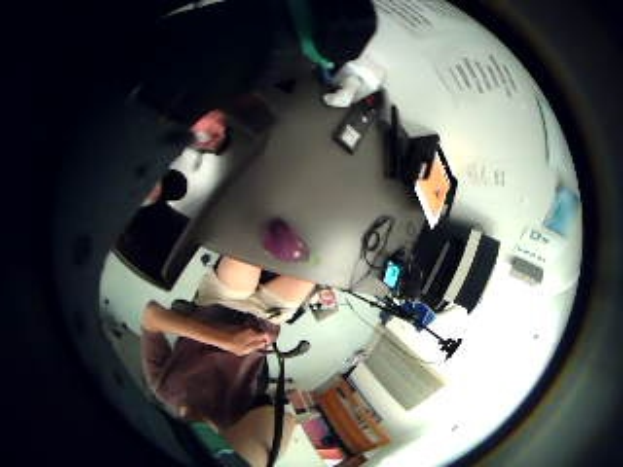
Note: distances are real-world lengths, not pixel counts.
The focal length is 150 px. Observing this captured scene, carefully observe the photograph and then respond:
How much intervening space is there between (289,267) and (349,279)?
10.29 inches

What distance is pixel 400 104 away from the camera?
0.393 meters

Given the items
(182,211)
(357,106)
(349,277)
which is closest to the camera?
(182,211)

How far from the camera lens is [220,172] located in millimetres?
303

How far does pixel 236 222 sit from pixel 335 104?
44.0 centimetres

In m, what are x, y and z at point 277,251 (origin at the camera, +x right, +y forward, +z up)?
(-0.094, 0.346, -0.065)

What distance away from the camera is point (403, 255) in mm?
654

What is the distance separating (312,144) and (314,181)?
0.109 metres

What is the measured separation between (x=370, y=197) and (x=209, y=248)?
0.542m

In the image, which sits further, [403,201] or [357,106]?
[403,201]

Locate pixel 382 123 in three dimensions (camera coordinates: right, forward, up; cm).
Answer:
(25.2, 45.7, 38.7)

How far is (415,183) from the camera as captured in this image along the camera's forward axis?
0.458 meters

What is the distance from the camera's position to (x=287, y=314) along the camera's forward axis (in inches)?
23.17

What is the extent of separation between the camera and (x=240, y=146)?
0.301m

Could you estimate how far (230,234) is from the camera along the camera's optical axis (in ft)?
1.183

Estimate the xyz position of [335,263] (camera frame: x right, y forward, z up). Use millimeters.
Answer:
(71, 516, -139)

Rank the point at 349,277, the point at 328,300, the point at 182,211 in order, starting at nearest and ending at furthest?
the point at 182,211
the point at 349,277
the point at 328,300

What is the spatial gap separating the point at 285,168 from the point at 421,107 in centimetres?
53.4

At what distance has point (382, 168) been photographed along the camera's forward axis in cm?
50.0

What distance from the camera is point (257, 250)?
1.311ft

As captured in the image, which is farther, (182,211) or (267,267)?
(267,267)

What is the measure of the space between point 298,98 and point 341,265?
0.573 meters

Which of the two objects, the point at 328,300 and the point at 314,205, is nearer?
the point at 314,205
